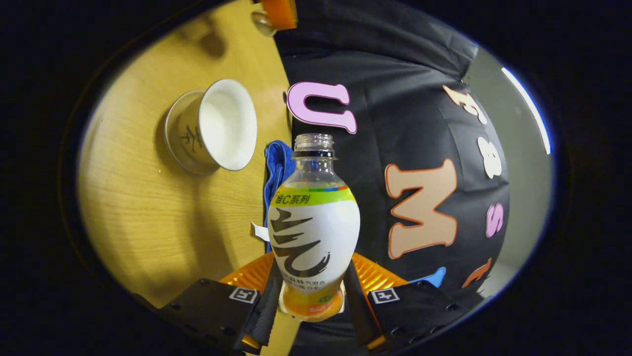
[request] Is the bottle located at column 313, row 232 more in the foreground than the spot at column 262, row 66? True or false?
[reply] true
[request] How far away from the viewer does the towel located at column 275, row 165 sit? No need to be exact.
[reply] 39 cm
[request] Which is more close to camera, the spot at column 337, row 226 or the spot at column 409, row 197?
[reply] the spot at column 337, row 226
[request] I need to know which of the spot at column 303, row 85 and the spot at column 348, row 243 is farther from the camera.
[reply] the spot at column 303, row 85
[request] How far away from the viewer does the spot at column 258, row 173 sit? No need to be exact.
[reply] 35 cm
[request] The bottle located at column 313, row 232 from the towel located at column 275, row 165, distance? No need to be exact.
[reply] 33 cm
